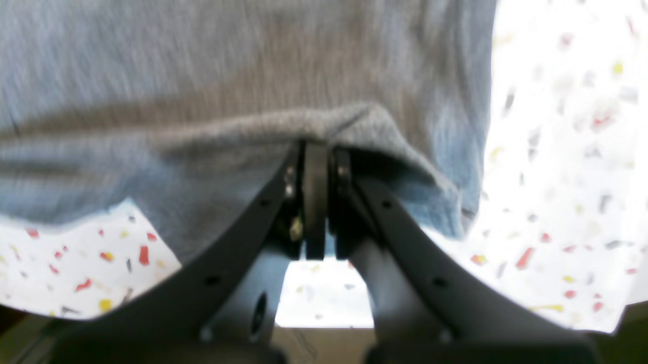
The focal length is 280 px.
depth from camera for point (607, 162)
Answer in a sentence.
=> I'd estimate 183 mm.
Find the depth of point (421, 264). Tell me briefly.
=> About 62 mm.
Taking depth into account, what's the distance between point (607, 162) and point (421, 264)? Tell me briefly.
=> Roughly 209 mm in a straight line.
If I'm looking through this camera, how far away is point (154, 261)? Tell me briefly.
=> 238 mm or so.
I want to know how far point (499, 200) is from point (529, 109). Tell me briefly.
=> 64 mm or so.
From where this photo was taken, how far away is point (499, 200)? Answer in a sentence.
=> I'd estimate 198 mm.
